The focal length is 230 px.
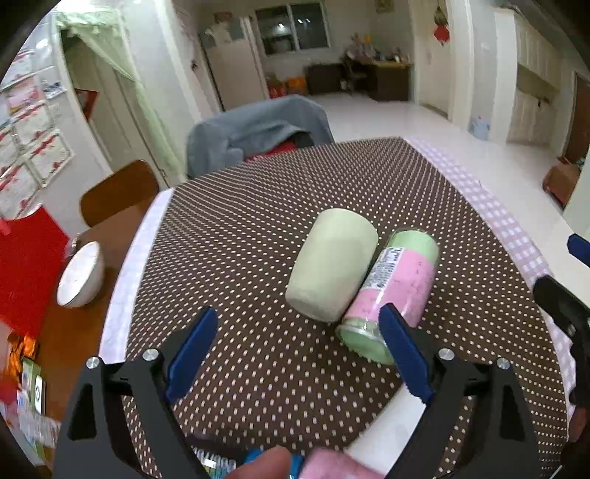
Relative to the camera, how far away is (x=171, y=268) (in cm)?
32.6

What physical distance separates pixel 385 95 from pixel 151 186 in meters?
3.677

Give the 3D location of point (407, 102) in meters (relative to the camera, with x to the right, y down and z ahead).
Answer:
(1.868, -2.458, 2.924)

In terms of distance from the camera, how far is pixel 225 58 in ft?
7.510

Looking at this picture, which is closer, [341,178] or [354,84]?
[341,178]

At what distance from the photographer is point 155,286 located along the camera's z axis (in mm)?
309

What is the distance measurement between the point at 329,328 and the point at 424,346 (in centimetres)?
16.4

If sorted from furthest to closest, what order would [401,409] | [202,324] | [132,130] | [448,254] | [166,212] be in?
[132,130] → [166,212] → [448,254] → [401,409] → [202,324]

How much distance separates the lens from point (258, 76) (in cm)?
261.0

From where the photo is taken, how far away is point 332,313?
18.9cm

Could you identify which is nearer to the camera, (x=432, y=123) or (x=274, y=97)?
(x=432, y=123)

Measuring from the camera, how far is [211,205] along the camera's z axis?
420mm

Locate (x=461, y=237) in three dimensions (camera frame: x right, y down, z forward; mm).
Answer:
(238, -14, 267)

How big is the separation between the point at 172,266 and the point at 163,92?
198.7 centimetres

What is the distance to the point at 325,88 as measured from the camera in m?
3.498

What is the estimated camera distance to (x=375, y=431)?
14.8cm

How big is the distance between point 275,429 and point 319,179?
15.35 inches

